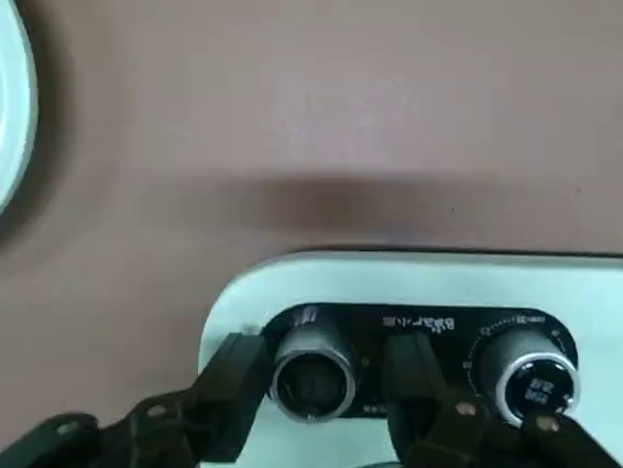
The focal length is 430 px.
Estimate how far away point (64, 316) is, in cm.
22.6
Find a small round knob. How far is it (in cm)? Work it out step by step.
Location: (526, 376)
Endpoints: (493, 400), (562, 352)
Apparent span = sqrt((562 - 493)^2 + (400 - 352)^2) = 84 px
True span ≈ 3.1 cm
Distance = focal length * true span / apparent span = 430 * 3.1 / 84 = 15.9 cm
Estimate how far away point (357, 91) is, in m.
0.215
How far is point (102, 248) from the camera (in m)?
0.222
